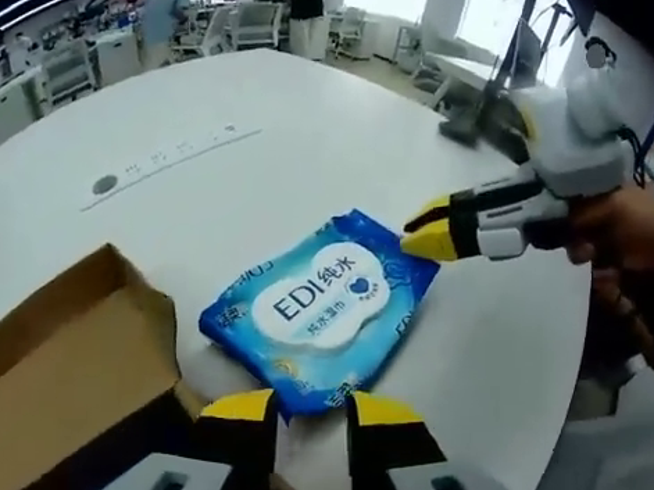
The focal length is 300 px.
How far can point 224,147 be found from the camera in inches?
15.34

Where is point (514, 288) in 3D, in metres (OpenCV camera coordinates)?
(0.228, 0.049, 0.301)

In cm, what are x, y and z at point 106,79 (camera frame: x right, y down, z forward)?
(-190.9, -149.6, 171.2)

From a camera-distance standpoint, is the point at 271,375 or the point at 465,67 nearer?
the point at 271,375

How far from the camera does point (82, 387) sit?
0.344 ft

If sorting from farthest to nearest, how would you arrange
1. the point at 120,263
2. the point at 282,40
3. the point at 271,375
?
the point at 282,40 > the point at 120,263 > the point at 271,375

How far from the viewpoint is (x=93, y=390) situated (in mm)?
103

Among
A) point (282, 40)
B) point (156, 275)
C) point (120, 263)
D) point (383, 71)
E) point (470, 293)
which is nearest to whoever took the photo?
point (120, 263)

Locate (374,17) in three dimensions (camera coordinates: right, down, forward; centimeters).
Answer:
(76.4, -350.0, 344.6)

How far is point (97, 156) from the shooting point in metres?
0.350

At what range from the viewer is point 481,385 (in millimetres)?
216

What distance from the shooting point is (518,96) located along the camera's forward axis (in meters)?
0.150

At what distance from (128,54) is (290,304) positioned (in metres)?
2.918

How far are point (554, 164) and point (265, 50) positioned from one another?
1.042 meters

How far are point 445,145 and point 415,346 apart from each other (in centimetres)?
42.7

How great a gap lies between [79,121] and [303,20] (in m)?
3.047

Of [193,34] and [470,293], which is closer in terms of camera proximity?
[470,293]

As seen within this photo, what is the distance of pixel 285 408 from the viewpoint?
145mm

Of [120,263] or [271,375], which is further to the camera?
[120,263]

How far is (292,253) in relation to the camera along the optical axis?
235 millimetres

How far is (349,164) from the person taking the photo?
0.401 metres

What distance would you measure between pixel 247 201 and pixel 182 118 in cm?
27.6

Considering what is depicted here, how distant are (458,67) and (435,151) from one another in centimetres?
164.5
